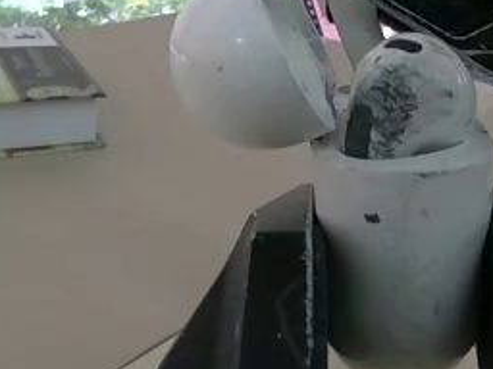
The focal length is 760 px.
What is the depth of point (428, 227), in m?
0.078
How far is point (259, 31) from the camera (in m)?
0.077
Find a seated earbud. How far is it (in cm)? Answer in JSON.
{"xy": [399, 102], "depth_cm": 8.0}
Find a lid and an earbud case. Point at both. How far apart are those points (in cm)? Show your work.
Lid: at (251, 54), depth: about 7.7 cm
Earbud case: at (395, 298), depth: about 8.0 cm
Offset in the image plane: about 2.9 cm
Depth offset = 8.0 - 7.7 = 0.3 cm
Straight-line distance = sqrt(offset in the image plane^2 + depth offset^2) = sqrt(2.9^2 + 0.3^2) = 2.9 cm
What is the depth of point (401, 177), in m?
0.077
